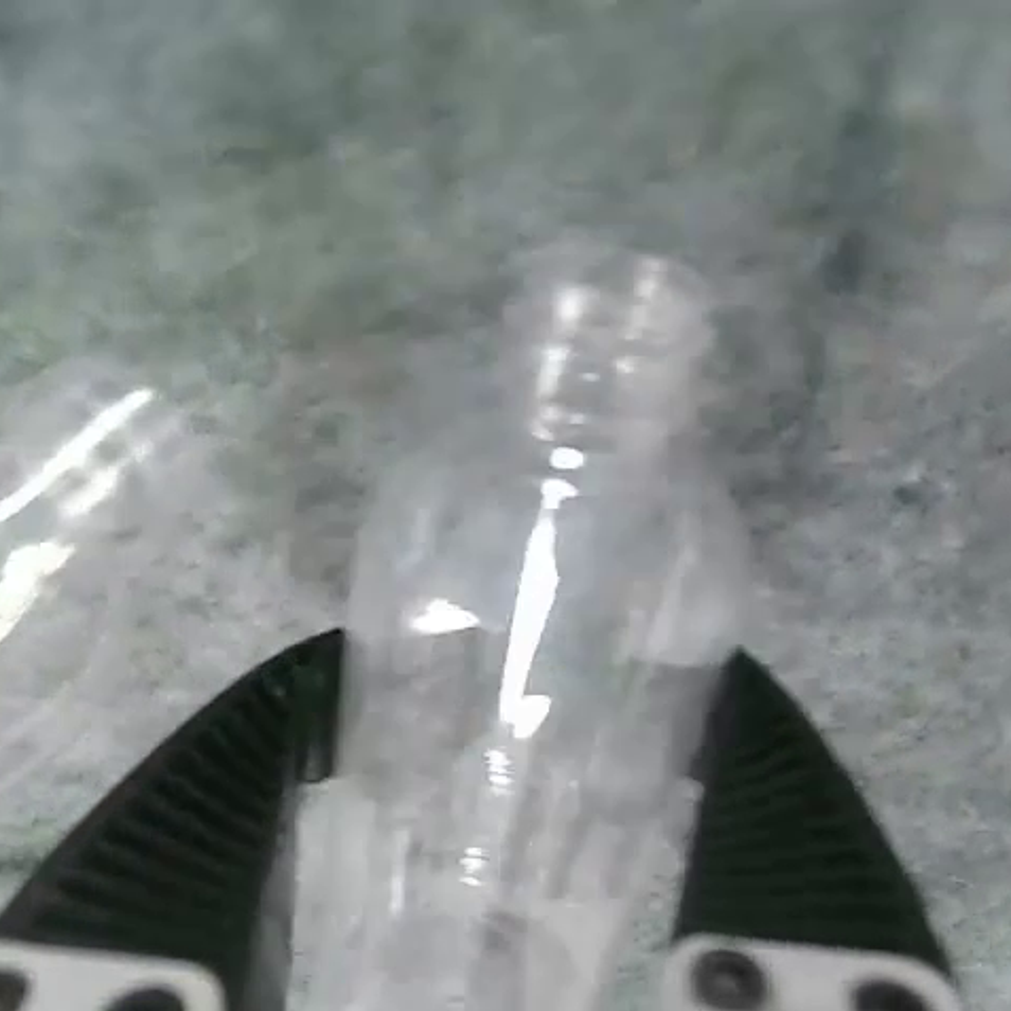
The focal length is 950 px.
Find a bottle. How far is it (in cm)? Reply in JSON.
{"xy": [552, 581], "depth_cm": 11.7}
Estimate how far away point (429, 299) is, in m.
0.108
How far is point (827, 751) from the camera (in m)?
0.107
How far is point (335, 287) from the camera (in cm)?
10.7
